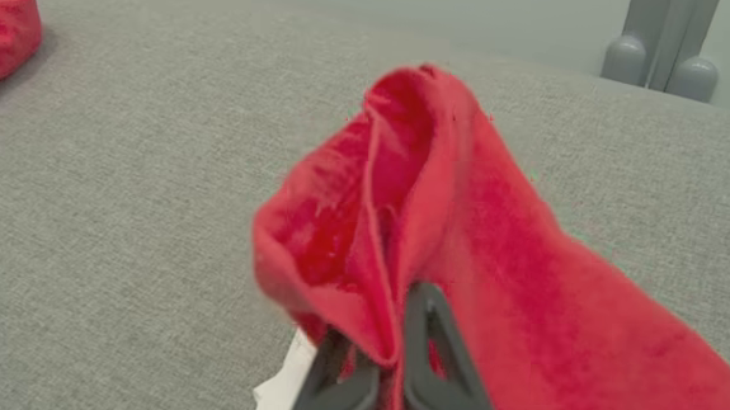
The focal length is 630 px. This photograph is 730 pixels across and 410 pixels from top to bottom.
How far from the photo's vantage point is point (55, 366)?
241 mm

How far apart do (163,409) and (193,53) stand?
0.25 m

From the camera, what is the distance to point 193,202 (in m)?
0.30

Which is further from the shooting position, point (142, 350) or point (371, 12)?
point (371, 12)

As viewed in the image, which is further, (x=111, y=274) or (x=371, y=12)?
(x=371, y=12)

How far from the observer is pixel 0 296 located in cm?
26.8

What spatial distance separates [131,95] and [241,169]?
10.4 centimetres

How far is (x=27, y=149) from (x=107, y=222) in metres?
0.09

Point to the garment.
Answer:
[571,405]

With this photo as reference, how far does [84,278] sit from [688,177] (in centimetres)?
28.1

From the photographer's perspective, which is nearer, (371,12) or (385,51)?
(385,51)

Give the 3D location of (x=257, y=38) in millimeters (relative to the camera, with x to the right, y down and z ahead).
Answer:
(-70, -108, 421)

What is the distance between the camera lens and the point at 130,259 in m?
0.28

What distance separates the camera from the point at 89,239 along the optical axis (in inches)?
11.28

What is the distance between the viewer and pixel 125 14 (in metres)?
0.46

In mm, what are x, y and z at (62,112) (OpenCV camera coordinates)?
(-172, -53, 363)

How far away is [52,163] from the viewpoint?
1.080 feet

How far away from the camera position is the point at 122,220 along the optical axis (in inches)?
11.56
